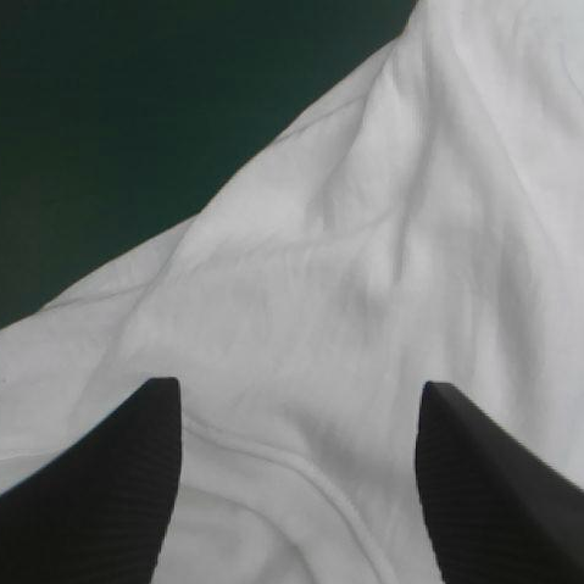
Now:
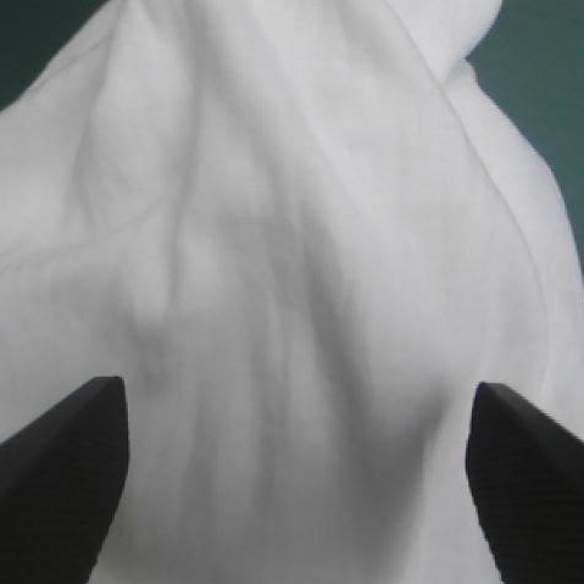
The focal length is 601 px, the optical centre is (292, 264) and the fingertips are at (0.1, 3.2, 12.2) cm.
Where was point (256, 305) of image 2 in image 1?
[455, 294]
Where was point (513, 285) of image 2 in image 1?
out of view
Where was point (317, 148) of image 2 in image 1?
[519, 183]
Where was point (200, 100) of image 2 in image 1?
[432, 145]
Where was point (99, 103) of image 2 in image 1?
[355, 141]
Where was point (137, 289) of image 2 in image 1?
[370, 271]
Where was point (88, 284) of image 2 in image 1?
[333, 265]
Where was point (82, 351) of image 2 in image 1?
[319, 313]
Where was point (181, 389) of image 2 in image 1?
[391, 348]
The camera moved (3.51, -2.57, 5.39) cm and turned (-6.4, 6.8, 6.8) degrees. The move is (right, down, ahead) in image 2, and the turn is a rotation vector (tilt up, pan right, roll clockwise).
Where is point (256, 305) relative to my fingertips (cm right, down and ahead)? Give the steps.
Same point in image 1: (455, 294)
Lens distortion: small
Corrected for the turn = (455, 294) rotated by (6.4, -6.8, -6.8) degrees = (379, 212)
Parallax in x = 379 − 256 = 123 px
Pixels from centre = 379 − 292 = 87 px
Depth = (focal length × move right − pixels from centre × move ahead) / parallax = (601 × 3.51 − 87 × 5.39) / 123 = (2109.51 − 468.93) / 123 = 1640.58 / 123 = 13.3 cm
Right of the camera = (x − centre x) × depth / focal length = (256 − 292) × 13.3 / 601 = -0.8 cm
Down from the camera = (y − centre y) × depth / focal length = (305 − 264) × 13.3 / 601 = 0.9 cm
Offset = (right, down, depth) − fingertips = (-0.8, 0.9, 13.3) − (0.1, 3.2, 12.2) = (-0.9, -2.3, 1.1) cm
Would closing now pinch that exact spot? no
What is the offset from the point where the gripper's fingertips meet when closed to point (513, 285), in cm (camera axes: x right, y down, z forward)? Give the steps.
Same point in image 1: out of view, so can't triangulate
Depth by eye ≈ 14.6 cm
Right of the camera = (x − centre x) × depth / focal length = (513 − 292) × 14.6 / 601 = 5.4 cm
Down from the camera = (y − centre y) × depth / focal length = (285 − 264) × 14.6 / 601 = 0.5 cm
Offset = (right, down, depth) − fingertips = (5.4, 0.5, 14.6) − (0.1, 3.2, 12.2) = (5.3, -2.7, 2.4) cm
Would closing now pinch that exact spot? no
